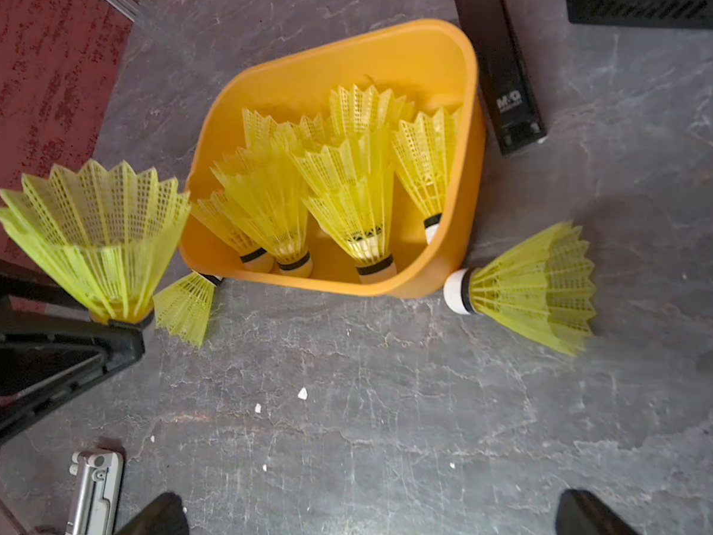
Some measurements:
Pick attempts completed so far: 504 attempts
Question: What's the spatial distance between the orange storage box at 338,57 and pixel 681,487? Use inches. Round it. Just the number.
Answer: 12

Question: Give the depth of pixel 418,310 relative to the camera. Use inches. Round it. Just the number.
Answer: 11

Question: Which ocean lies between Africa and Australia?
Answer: The Indian Ocean

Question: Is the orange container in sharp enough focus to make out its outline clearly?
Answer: Yes, its outline is clear

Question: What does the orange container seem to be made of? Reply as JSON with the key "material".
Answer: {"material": "plastic"}

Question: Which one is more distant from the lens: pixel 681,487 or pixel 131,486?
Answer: pixel 131,486

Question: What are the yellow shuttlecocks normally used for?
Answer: Playing badminton

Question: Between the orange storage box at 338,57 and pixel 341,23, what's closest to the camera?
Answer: orange storage box at 338,57

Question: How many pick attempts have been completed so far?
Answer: 504 attempts

